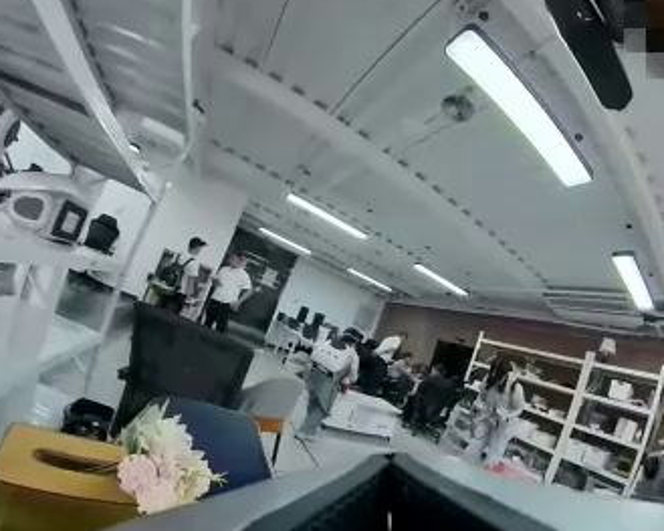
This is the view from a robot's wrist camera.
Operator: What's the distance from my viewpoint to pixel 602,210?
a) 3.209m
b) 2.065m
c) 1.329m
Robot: b)
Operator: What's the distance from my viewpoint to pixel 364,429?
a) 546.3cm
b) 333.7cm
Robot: b)
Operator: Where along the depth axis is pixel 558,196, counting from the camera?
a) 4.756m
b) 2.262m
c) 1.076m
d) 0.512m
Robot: b)
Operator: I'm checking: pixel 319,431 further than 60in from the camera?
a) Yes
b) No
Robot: a)
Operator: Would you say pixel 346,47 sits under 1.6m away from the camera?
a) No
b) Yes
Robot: a)
